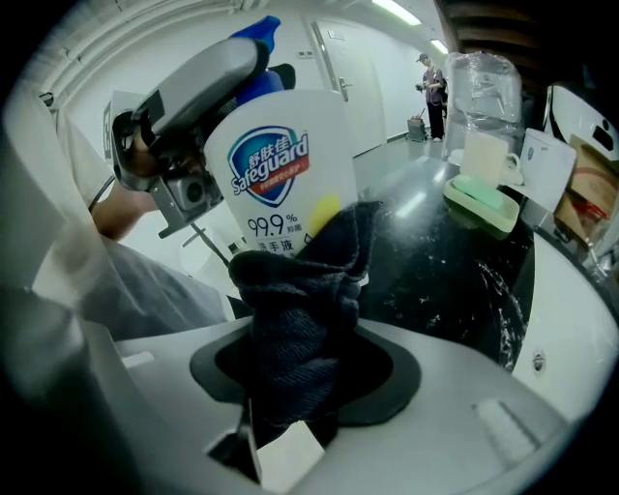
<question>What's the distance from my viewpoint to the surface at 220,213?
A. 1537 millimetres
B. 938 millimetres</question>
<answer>A</answer>
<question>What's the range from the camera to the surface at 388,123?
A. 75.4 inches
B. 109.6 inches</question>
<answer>A</answer>
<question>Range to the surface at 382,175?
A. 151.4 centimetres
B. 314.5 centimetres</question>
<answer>A</answer>
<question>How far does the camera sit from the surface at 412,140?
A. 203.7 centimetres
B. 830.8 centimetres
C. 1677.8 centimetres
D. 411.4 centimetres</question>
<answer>A</answer>
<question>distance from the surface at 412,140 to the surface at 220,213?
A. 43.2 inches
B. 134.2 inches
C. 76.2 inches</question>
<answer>B</answer>
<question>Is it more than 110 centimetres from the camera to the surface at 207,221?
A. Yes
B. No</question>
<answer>A</answer>
